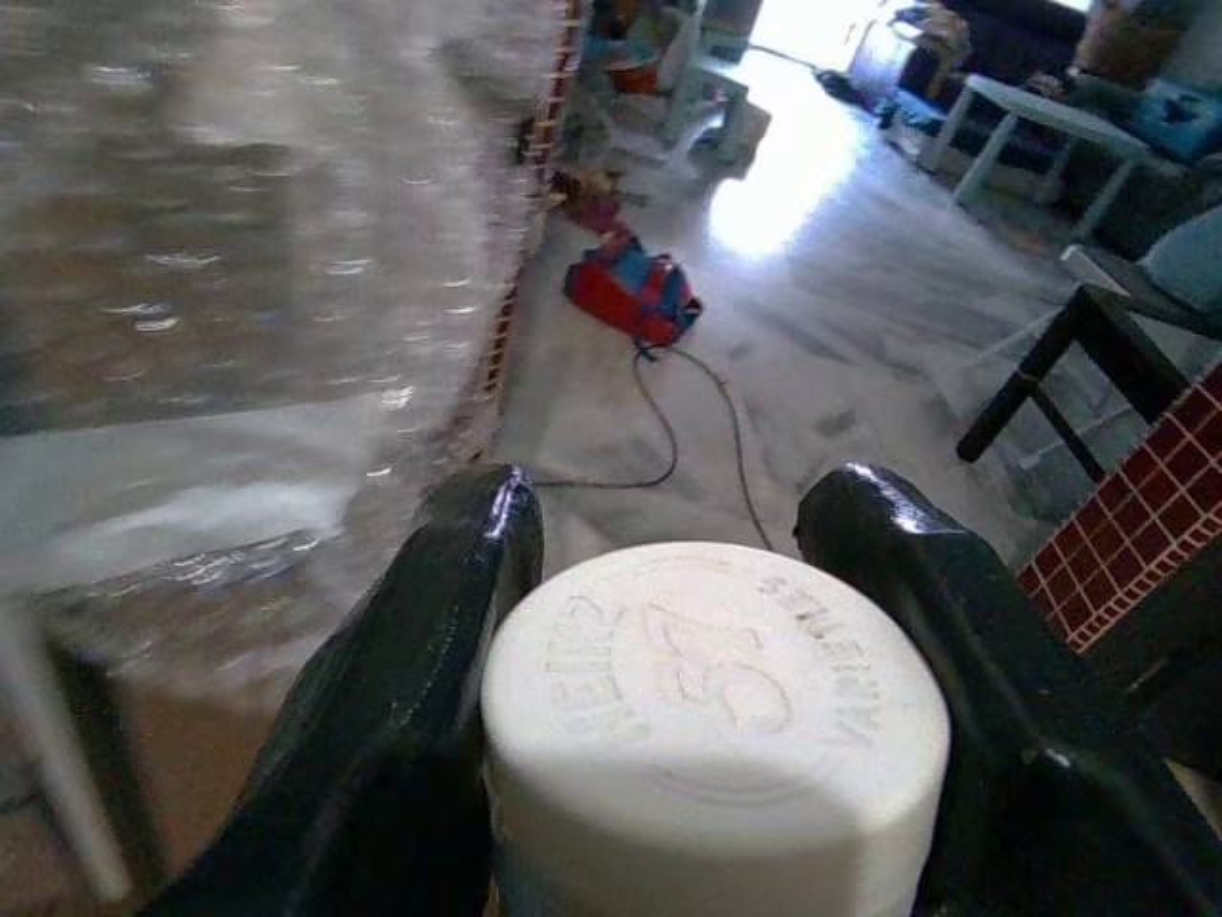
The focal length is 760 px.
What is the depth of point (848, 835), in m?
0.053
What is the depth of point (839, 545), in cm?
8.6
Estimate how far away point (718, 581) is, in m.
0.072
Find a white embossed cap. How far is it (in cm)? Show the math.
Pixel: (718, 734)
Opposite edges: (487, 729), (948, 729)
Apparent size = 948 − 487 = 461 px
Actual size ≈ 3.6 cm
Distance = focal length × actual size / apparent size = 760 × 3.6 / 461 = 5.9 cm
